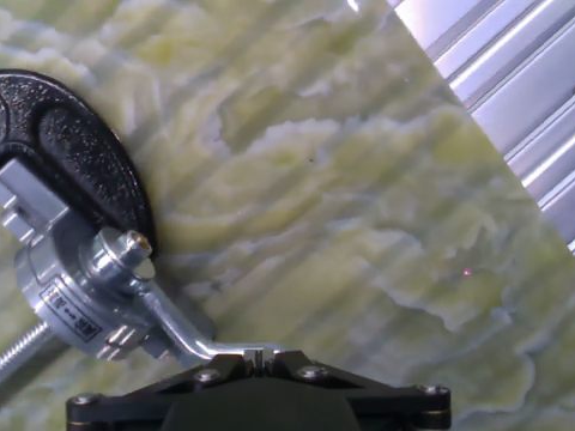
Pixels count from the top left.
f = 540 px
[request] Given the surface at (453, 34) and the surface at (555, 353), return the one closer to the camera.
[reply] The surface at (453, 34)
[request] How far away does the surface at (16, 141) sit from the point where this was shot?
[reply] 28.1 cm
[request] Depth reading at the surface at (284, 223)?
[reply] 32.9 cm
